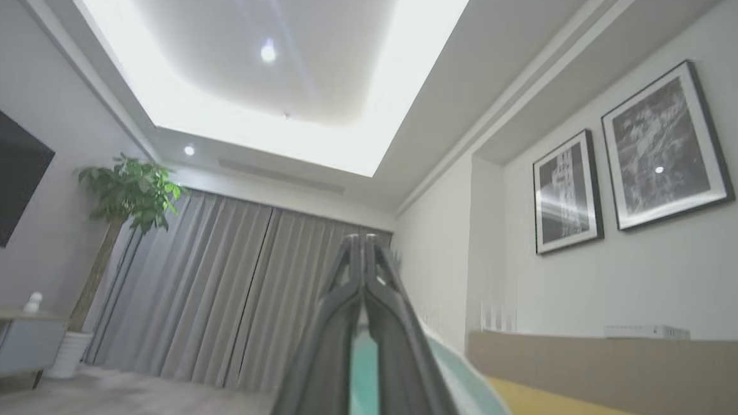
For the surface at <238, 42> versus the surface at <592, 6>, closer to the camera is the surface at <592, 6>.
For the surface at <459, 288> versus the surface at <295, 240>, closer to the camera is the surface at <459, 288>.
For the surface at <229, 283> versus the surface at <637, 262>, closer to the camera is the surface at <637, 262>.
Seen from the camera, the surface at <80, 285> lies at a depth of 2.53 meters.
The 3D distance between the surface at <637, 262> and the surface at <295, 240> comes to 3.14 meters.
The surface at <80, 285> and the surface at <592, 6> sit about 4.07 meters from each other.
The surface at <229, 283> and the surface at <238, 42> sit about 2.39 meters from each other.
